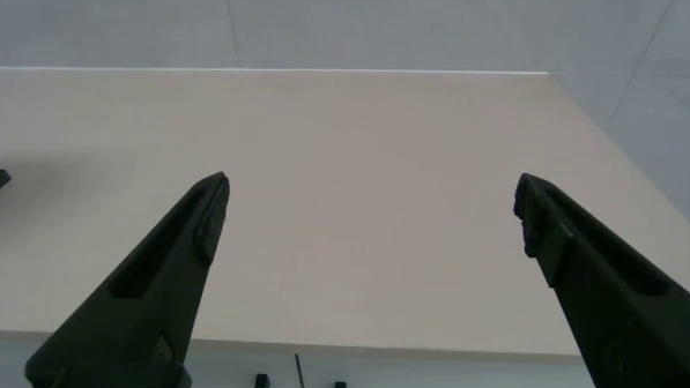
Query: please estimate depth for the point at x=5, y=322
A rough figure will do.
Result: 337 millimetres.
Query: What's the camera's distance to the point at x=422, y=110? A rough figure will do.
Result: Approximately 600 millimetres.
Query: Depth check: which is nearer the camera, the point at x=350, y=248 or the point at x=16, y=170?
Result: The point at x=350, y=248, by the look of it.
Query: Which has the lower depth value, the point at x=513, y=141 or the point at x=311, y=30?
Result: It looks like the point at x=513, y=141 is nearer.
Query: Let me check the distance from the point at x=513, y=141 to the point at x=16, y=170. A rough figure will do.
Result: That's roughly 673 millimetres.
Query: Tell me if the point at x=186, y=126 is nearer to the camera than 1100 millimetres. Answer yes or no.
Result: Yes.
